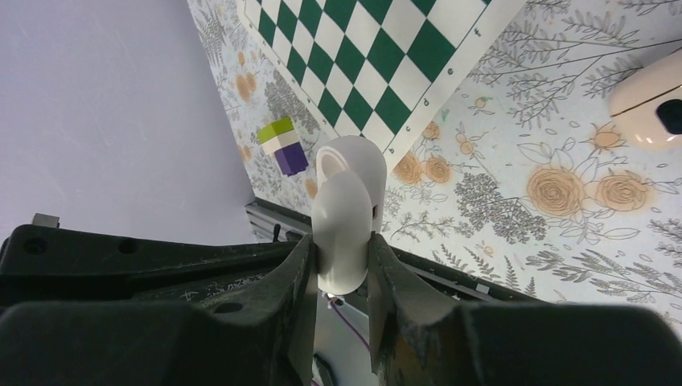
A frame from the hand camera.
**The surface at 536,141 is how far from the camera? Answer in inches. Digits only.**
10.1

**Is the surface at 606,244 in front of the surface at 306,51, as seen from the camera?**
yes

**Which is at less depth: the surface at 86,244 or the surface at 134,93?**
surface at 86,244

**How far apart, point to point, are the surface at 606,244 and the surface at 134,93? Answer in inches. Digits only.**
30.5

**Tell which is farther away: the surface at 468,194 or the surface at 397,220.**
surface at 397,220

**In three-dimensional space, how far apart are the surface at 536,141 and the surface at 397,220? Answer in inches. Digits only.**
7.7

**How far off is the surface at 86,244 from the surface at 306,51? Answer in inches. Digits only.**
13.4

